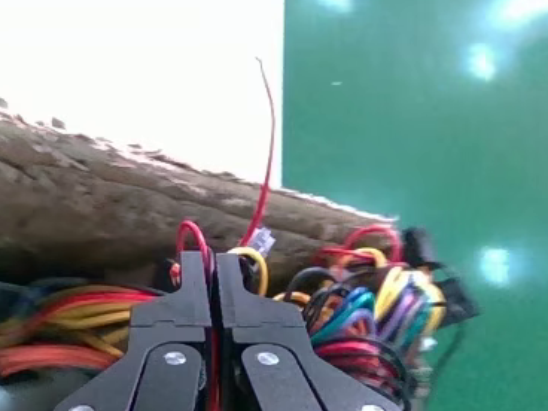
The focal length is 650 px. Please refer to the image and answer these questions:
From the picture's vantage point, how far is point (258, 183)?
0.232 metres

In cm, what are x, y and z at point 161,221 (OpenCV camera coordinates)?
(-4.1, 0.6, 23.1)

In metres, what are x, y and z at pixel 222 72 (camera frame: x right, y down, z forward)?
(-0.049, -0.121, 0.605)

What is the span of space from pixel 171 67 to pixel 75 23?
0.091m

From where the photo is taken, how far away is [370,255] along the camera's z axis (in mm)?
250

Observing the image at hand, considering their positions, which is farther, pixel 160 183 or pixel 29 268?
pixel 29 268

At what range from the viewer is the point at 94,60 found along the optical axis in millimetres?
522

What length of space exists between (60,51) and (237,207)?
0.336 m

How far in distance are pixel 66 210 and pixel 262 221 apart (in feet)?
0.235

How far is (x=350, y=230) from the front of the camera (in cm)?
25.9

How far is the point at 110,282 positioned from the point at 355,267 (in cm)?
11.2

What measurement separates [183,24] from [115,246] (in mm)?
381

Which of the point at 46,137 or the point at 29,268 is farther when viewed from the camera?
the point at 29,268

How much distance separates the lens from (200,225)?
0.238 m

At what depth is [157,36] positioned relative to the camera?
570 millimetres

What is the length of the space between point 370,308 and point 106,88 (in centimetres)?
36.3

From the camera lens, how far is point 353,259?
0.828ft

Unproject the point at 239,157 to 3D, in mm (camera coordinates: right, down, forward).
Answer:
(-33, -42, 588)

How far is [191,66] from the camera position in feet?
1.918

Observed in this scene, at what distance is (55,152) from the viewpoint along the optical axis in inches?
7.52
